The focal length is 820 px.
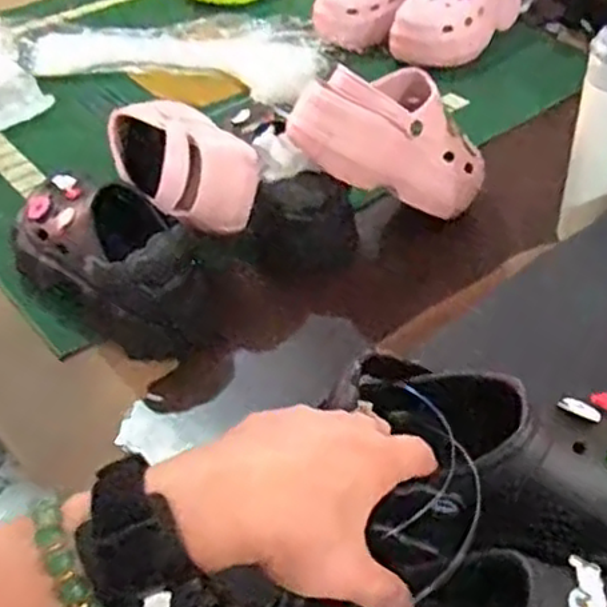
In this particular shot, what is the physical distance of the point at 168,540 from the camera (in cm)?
30.9

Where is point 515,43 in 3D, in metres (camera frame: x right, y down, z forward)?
(0.306, -0.374, 1.162)

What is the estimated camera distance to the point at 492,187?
94.8 cm

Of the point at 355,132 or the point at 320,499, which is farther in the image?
the point at 355,132

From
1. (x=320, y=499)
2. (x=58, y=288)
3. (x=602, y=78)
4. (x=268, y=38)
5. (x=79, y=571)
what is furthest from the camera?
(x=268, y=38)

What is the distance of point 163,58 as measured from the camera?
120.4 cm

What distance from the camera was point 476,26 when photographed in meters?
1.167

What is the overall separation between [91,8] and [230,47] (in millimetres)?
350

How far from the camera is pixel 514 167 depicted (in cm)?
96.0

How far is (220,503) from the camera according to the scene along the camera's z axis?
323 mm

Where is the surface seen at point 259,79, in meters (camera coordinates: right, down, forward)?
(-0.059, -0.307, 1.135)

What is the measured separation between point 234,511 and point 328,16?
978 mm

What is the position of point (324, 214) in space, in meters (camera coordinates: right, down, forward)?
(0.023, -0.092, 0.839)

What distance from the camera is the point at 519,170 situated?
0.960 meters

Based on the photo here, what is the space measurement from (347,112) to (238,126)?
8.54 inches

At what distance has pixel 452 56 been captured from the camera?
115.7cm

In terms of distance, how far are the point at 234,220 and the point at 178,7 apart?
0.739 metres

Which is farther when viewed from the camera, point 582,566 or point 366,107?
point 366,107

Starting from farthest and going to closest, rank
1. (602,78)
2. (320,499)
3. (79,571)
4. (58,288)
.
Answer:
(58,288) → (602,78) → (320,499) → (79,571)

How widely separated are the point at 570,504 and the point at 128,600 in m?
0.223

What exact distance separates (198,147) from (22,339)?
252 millimetres

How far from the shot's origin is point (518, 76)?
110.2 centimetres

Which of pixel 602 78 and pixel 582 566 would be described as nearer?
pixel 582 566
